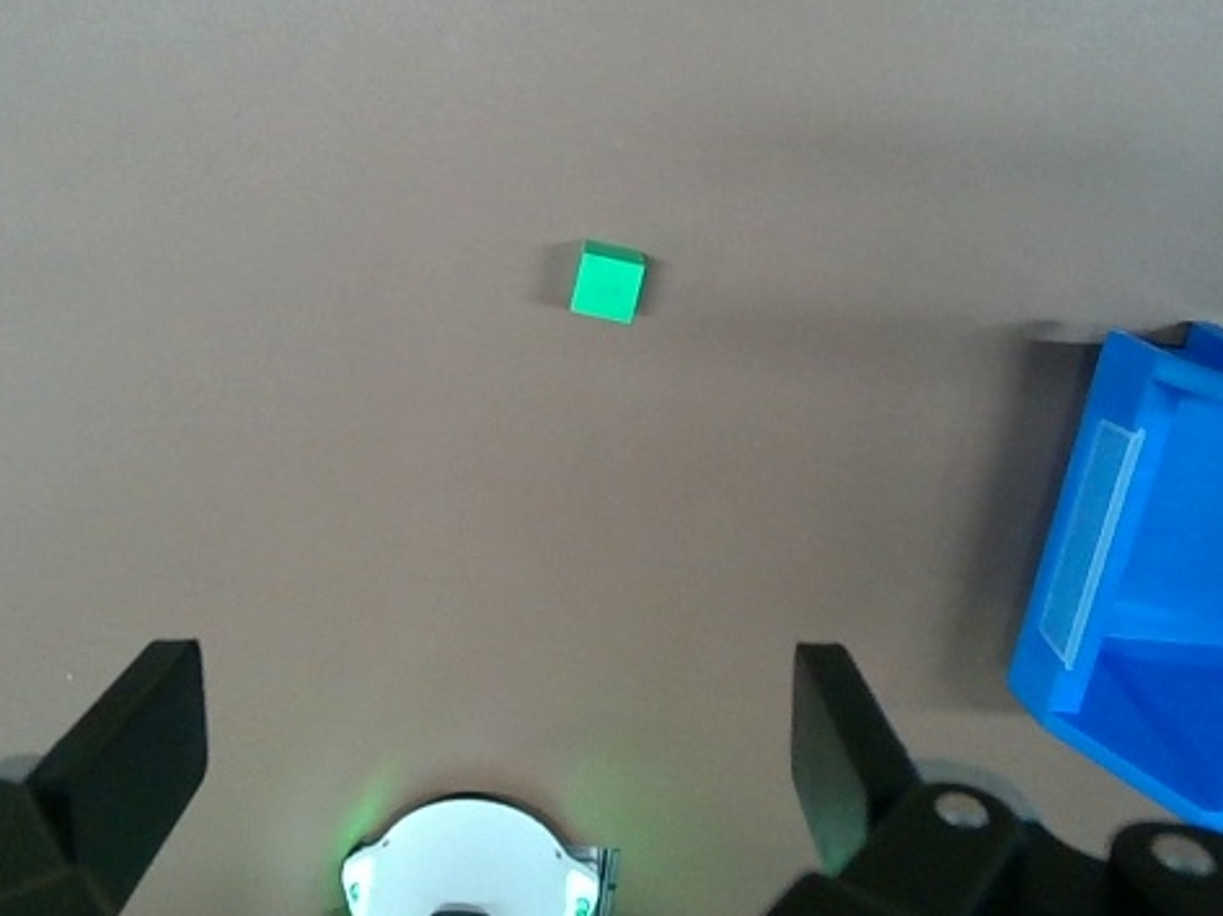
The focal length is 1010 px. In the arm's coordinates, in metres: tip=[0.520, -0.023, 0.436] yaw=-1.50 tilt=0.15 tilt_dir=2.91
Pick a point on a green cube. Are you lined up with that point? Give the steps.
Green cube: pixel (611, 267)
Where the gripper would land: (577, 270)
Gap right in the image ~ 0.019 m
Gap up in the image ~ 0.001 m
Image right, in the arm's axes = (cos(yaw), sin(yaw)) = (cos(-1.50), sin(-1.50)) = (0.071, -0.997)
Image up, in the arm's axes = (-sin(yaw), cos(yaw)) = (0.997, 0.071)
Move = gap right * image right + gap up * image up = 0.019 * (0.071, -0.997) + 0.001 * (0.997, 0.071) = (0.002, -0.019) m
Target = tip + move = (0.520, -0.023) + (0.002, -0.019) = (0.522, -0.042) m
Distance to move = sqrt(0.002**2 + (-0.019)**2) = 0.019 m
Lined up (within 0.02 m)? 0.019 < 0.02, so yes
